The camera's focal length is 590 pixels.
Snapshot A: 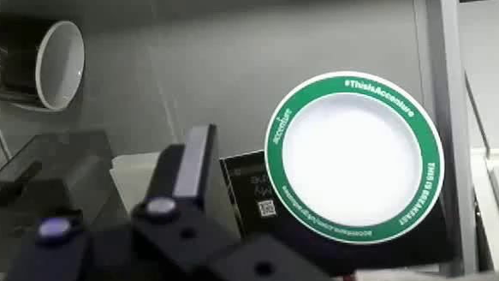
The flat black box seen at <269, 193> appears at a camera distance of 628 millimetres.
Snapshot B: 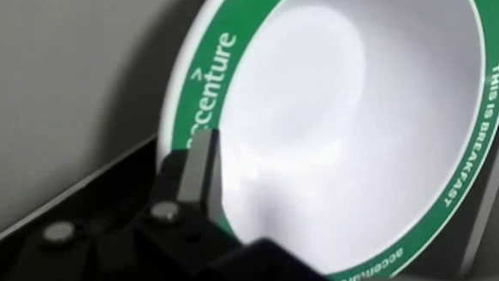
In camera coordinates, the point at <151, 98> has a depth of 215 millimetres.
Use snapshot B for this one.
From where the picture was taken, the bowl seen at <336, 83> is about 263 millimetres away.
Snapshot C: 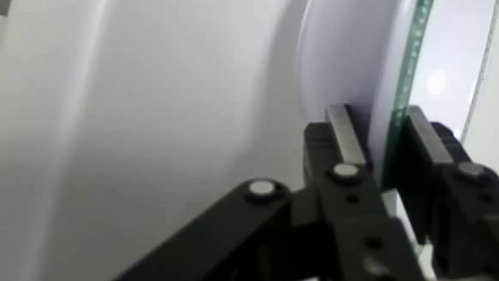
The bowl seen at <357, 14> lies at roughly 170 millimetres from the camera.
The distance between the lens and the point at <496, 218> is 105 millimetres.
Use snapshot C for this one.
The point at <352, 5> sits 173 millimetres from the camera.
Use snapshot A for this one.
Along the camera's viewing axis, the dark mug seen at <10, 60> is 529 millimetres out.
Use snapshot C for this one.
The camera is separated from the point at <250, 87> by 219 millimetres.
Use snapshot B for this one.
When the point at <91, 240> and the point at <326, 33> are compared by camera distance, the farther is the point at <326, 33>.
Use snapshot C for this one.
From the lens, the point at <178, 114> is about 187 millimetres away.
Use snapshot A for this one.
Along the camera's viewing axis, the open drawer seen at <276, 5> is 538 millimetres out.
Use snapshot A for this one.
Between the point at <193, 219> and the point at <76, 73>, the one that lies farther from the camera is the point at <76, 73>.
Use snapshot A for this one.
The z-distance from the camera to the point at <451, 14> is 442 millimetres.
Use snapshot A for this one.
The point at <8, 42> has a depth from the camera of 531 millimetres.
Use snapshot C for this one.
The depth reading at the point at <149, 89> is 172 millimetres.
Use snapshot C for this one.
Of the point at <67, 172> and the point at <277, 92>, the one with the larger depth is the point at <277, 92>.
